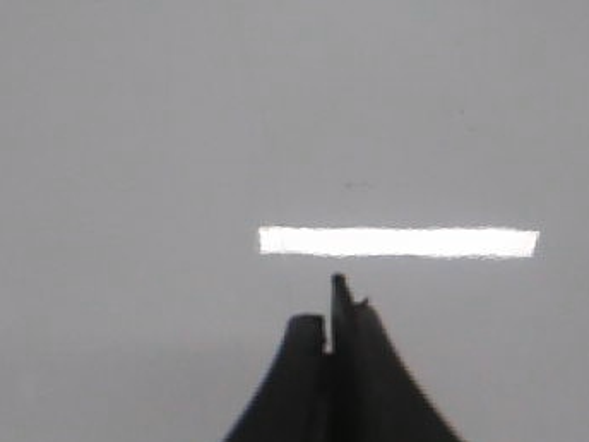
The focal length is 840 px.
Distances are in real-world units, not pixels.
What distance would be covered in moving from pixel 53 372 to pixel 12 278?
39mm

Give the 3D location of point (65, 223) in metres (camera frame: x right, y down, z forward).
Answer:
(-0.088, 0.001, 0.331)

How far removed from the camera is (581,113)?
320 millimetres

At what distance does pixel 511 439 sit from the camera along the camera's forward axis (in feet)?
1.008

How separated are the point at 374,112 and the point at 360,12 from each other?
42 millimetres

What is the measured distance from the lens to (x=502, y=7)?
32.9 cm

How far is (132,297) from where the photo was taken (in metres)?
0.327

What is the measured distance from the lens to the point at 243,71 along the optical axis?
0.333 metres

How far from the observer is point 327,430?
0.089 metres

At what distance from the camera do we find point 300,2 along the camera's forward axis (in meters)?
0.335

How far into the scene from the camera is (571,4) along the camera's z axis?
327 millimetres

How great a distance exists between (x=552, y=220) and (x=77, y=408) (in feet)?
0.624

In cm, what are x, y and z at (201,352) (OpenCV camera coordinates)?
(-3.5, 4.9, 32.2)

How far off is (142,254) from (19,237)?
0.159 feet

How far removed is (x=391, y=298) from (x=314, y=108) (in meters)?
0.080

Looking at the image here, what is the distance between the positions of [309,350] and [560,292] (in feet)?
0.748

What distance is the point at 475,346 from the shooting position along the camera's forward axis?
31.0 centimetres

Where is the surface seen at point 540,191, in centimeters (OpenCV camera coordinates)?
(9.4, -1.1, 31.6)
